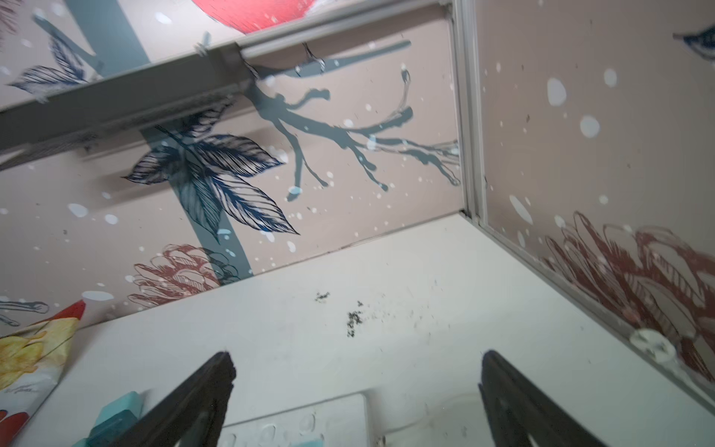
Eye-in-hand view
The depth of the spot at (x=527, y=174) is 42.2 centimetres.
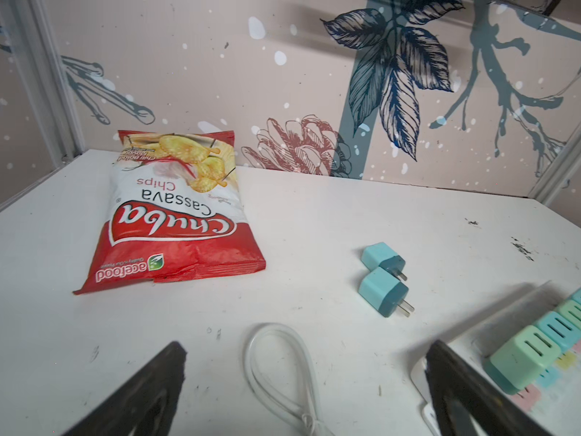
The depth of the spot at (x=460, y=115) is 57.1 centimetres.
